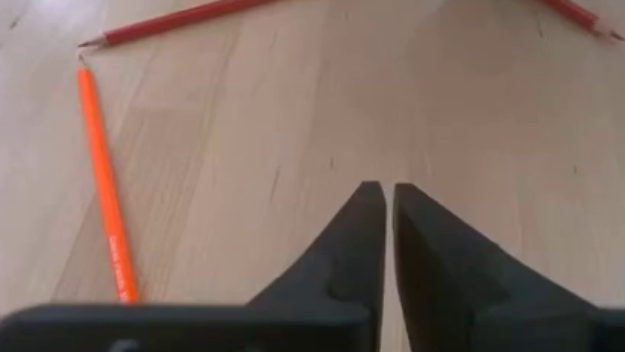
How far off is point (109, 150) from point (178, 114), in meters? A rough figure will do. I'd say 0.04 m.
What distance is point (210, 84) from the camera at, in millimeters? Maybe 258 mm.
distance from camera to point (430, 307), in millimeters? It's 82 mm away.
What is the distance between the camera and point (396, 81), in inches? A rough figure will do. About 10 in from the camera.
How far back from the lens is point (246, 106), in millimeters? Point (246, 106) sits about 248 mm away.
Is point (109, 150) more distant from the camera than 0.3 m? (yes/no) No.
